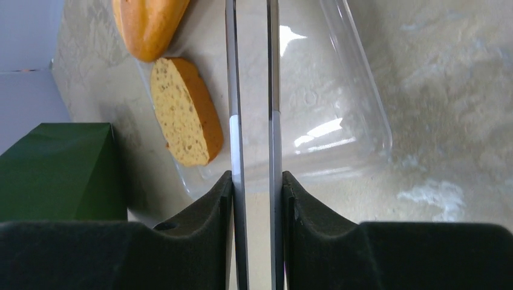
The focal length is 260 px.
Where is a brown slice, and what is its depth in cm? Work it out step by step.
Location: (187, 118)
Opposite edges: (167, 58), (203, 164)
Size in pixels = sqrt((203 - 167)^2 + (164 - 58)^2) = 112 px
Real size ≈ 10.6 cm
Distance from the camera = focal length * real size / size in pixels = 260 * 10.6 / 112 = 24.6 cm
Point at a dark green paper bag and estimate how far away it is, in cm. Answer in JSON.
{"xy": [61, 176], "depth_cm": 34.3}
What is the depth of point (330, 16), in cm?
15.8
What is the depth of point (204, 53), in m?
0.246
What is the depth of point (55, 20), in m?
0.517
